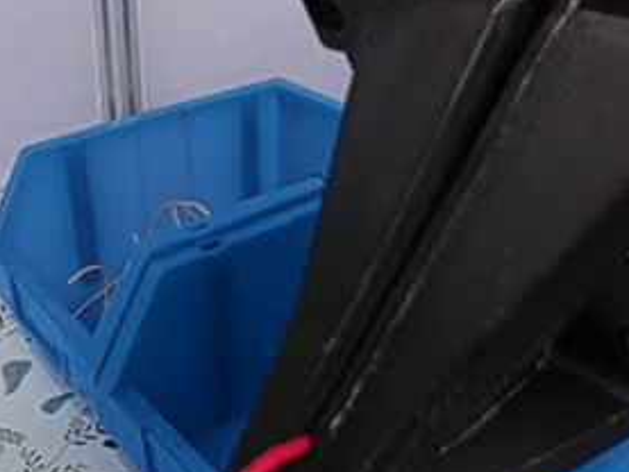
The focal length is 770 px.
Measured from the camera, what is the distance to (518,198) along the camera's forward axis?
0.255ft

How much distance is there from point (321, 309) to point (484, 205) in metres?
0.02

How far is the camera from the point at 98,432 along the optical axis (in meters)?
0.40

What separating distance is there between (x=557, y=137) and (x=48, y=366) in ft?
1.38

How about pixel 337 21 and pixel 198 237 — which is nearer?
pixel 337 21

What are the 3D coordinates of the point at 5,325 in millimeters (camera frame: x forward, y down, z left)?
(474, 58, 200)

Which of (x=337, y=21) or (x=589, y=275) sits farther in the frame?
(x=337, y=21)

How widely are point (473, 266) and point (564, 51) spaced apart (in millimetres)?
26

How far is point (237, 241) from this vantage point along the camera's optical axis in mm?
365

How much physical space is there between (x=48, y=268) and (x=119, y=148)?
89mm

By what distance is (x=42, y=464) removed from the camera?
0.38 meters

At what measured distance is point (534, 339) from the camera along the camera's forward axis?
79 millimetres

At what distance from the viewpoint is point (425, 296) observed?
79 millimetres

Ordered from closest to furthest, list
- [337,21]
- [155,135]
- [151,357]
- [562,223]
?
1. [562,223]
2. [337,21]
3. [151,357]
4. [155,135]

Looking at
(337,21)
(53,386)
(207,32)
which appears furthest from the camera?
(207,32)

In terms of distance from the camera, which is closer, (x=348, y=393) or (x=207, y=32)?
(x=348, y=393)

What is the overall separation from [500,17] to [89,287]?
44.8 centimetres

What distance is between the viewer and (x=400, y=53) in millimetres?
93

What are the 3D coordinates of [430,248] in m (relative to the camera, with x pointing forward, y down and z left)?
(0.081, 0.001, -0.012)

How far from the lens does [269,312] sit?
399mm

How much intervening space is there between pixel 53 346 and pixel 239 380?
0.10m

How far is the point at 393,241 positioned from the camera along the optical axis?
84mm

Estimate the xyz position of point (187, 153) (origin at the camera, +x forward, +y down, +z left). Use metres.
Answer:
(0.516, -0.056, 0.085)
